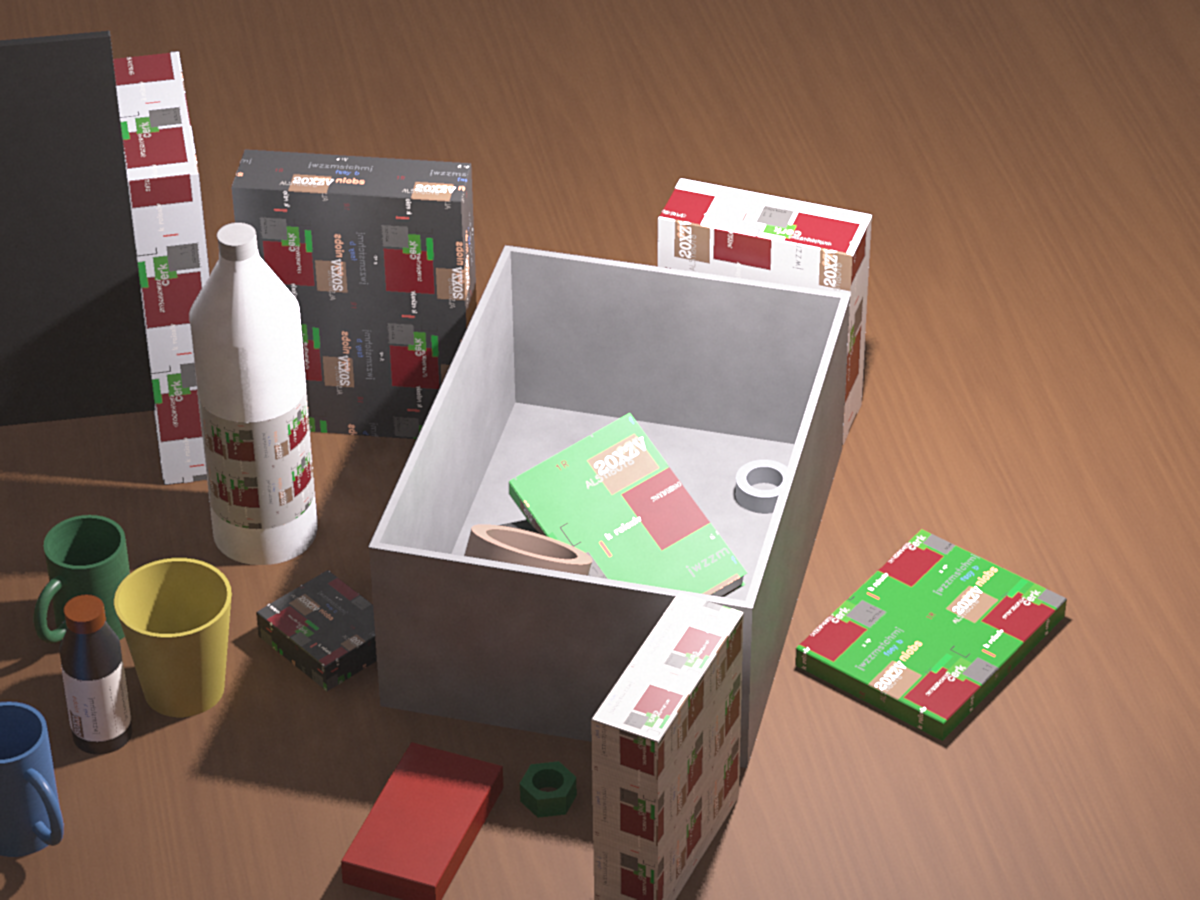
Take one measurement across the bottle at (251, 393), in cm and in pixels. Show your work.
Real size ≈ 8.7 cm
Edge pixels: (198, 399), (305, 388)
Apparent size = √((305 - 198)² + (399 - 388)²) = 108 px
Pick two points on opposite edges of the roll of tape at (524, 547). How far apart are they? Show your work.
Real size ≈ 10.2 cm
Edge pixels: (469, 539), (591, 558)
Apparent size = √((591 - 469)² + (558 - 539)²) = 123 px
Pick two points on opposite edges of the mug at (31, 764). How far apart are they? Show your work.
Real size ≈ 11.3 cm
Edge pixels: (31, 853), (32, 708)
Apparent size = √((32 - 31)² + (853 - 708)²) = 145 px
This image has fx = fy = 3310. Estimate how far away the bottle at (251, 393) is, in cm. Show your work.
Depth = focal length × real size / apparent size = 3310 × 8.7 / 108 = 266.6 cm
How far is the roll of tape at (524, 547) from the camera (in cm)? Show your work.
Depth = focal length × real size / apparent size = 3310 × 10.2 / 123 = 274.5 cm
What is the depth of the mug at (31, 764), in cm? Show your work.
Depth = focal length × real size / apparent size = 3310 × 11.3 / 145 = 258.0 cm
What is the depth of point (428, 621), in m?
2.572
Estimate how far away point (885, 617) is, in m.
2.689
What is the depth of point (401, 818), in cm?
251.4
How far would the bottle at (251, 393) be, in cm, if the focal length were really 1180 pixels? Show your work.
Depth = focal length × real size / apparent size = 1180 × 8.7 / 108 = 95.1 cm
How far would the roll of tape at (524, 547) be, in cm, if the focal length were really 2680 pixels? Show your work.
Depth = focal length × real size / apparent size = 2680 × 10.2 / 123 = 222.2 cm
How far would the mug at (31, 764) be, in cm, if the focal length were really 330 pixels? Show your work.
Depth = focal length × real size / apparent size = 330 × 11.3 / 145 = 25.7 cm
